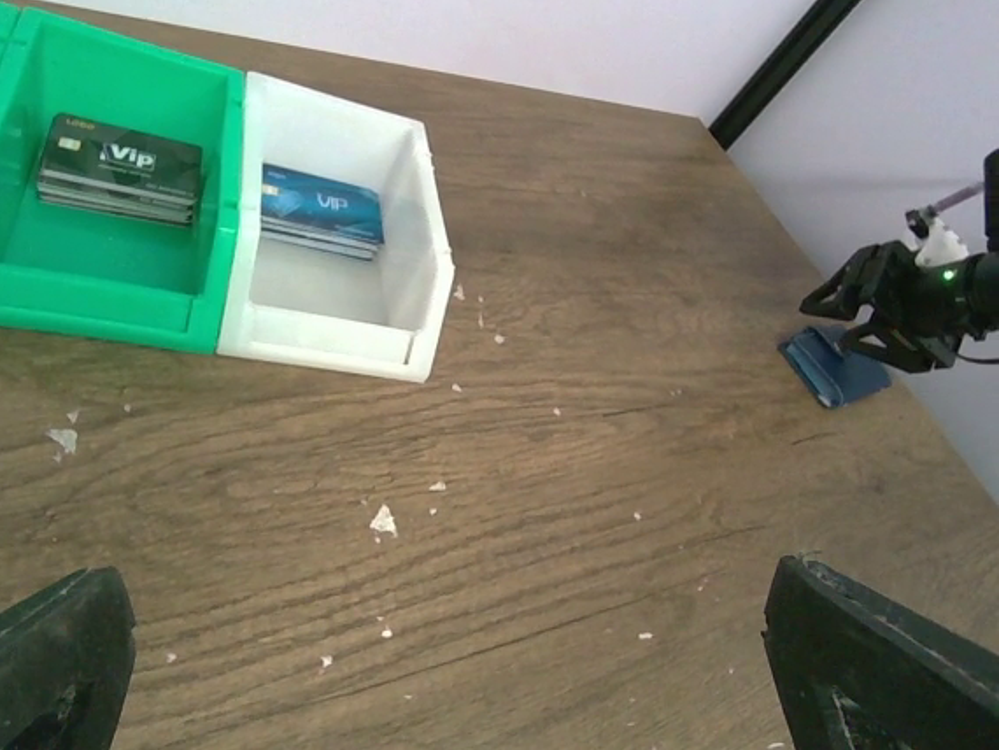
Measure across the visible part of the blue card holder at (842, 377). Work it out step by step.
Physical size ≈ 7.7 cm
Edges: (808, 327), (859, 396)
Apparent size = √((859 - 808)² + (396 - 327)²) = 86 px
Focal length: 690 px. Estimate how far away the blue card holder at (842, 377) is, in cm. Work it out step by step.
Distance = focal length × physical size / apparent size = 690 × 7.7 / 86 = 61.8 cm
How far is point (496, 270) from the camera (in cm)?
53.9
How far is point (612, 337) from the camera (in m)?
0.549
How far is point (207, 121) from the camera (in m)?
0.438
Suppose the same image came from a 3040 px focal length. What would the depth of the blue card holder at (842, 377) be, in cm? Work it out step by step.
Distance = focal length × physical size / apparent size = 3040 × 7.7 / 86 = 272.2 cm
